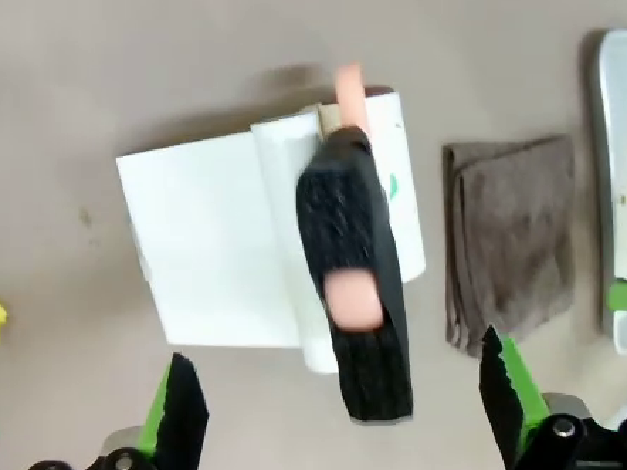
Operator: What's the distance to the surface at column 224, row 260 from the camera position? Reply in plain English.
Robot: 23.4 centimeters from the camera.
Operator: What's the distance to the surface at column 9, row 16 from the camera position? Reply in plain English.
Robot: 20.4 centimeters from the camera.
Operator: What's the distance to the surface at column 582, row 379 from the camera position? Reply in plain English.
Robot: 52.6 centimeters from the camera.
Operator: What's the distance to the surface at column 295, row 405 from the camera position? Reply in plain English.
Robot: 32.1 centimeters from the camera.
Operator: What's the distance to the surface at column 46, row 40 from the camera position? Reply in plain English.
Robot: 21.6 centimeters from the camera.
Operator: What's the distance to the surface at column 587, row 220 from the camera position? Reply in plain English.
Robot: 47.6 centimeters from the camera.
Operator: Can you measure the surface at column 295, row 405 to the surface at column 9, row 16? Reply in plain English.
Robot: That's roughly 28.1 centimeters.
Operator: If I drew a straight line from the surface at column 582, row 379 to the surface at column 587, row 220, how long would it be? Reply in plain English.
Robot: I get 19.4 centimeters.
